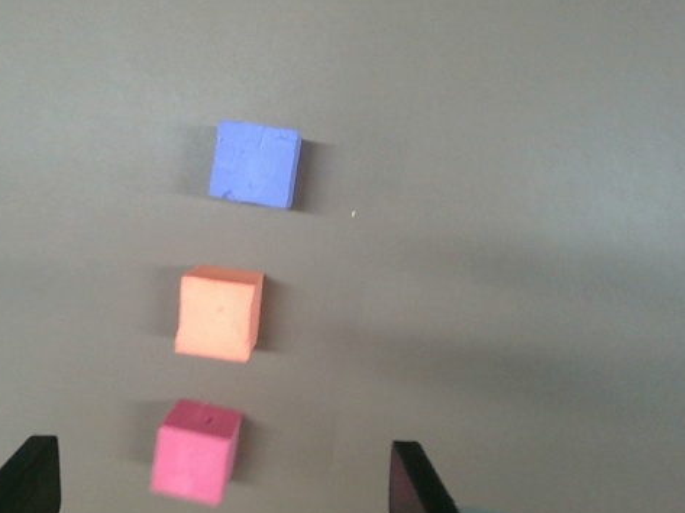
In the eye-in-hand camera, the up/down gap between the gripper's aim and the purple-blue cube seen at [258, 165] is 110 mm up.
The remaining forward travel before the fingers are even with the orange block is 278 mm.
To grasp the orange block, the jaws have to slide left.
Measured at the fingertips, my distance to the pinkish-red cube seen at [196, 452] is 316 mm.
The along-axis distance from the fingertips to the purple-blue cube seen at [258, 165] works out to 272 mm.
The sideways correction needed to align the end effector with the purple-blue cube seen at [258, 165] is 8 mm right.
